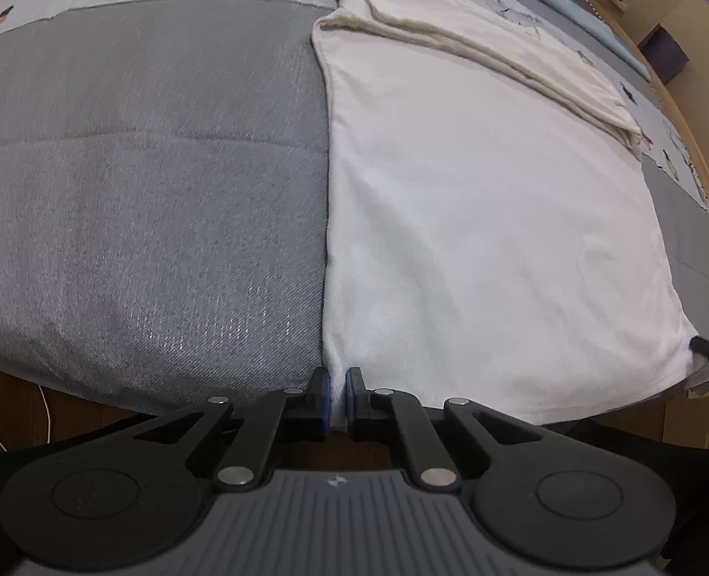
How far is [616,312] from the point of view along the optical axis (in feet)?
0.80

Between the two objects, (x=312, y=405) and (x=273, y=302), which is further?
(x=273, y=302)

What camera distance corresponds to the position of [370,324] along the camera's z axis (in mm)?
177

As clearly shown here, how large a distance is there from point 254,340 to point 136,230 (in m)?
0.09

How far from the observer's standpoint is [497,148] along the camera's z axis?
9.86 inches

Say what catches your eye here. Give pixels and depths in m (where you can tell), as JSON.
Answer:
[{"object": "grey bed cover", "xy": [153, 203], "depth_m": 0.165}, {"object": "band", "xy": [510, 59]}, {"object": "white garment", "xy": [487, 240], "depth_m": 0.217}]

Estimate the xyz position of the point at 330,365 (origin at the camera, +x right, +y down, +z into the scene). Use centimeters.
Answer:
(-1.2, 3.7, 16.3)

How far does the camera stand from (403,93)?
24.0cm

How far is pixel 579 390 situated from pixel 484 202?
15.6cm

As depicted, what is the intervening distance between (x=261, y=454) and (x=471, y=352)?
0.497 feet

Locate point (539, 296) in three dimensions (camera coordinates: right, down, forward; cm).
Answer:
(13.0, 0.5, 21.8)

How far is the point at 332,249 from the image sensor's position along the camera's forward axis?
18.2cm

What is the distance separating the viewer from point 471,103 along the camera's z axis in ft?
0.86

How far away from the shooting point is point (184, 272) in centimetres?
16.0

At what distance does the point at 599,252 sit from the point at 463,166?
15.7 cm

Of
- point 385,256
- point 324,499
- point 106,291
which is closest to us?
point 324,499

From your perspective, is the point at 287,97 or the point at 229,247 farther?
the point at 287,97

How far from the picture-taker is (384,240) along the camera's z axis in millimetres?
194
